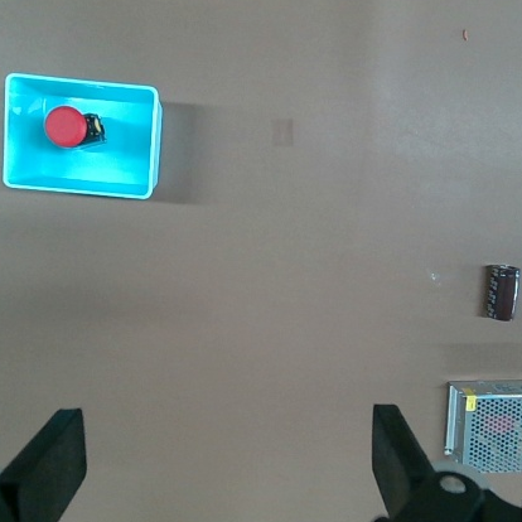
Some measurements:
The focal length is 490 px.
How wide must the gripper open to fit around the red button? No need to be exact. Reply in plain English.

For the red button, the width is 38 millimeters.

